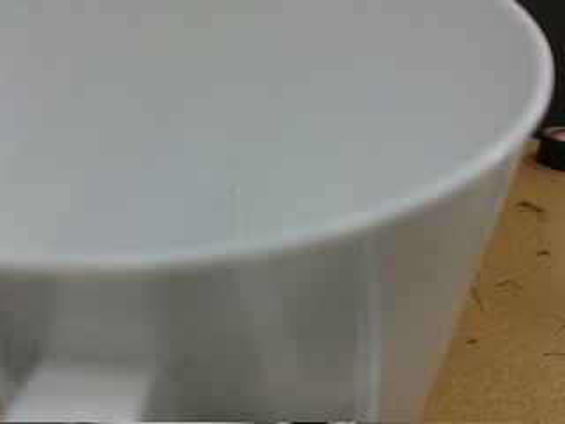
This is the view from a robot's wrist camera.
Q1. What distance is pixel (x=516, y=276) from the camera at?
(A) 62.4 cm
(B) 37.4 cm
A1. A

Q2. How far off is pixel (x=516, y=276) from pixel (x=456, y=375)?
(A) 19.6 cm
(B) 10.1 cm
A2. A

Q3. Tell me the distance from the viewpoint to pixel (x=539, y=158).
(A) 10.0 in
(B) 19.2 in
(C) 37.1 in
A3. C

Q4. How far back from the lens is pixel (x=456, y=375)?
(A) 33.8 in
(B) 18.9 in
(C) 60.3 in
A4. B

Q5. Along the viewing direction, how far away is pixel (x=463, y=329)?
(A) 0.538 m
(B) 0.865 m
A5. A

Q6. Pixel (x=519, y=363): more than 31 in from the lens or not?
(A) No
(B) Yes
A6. A

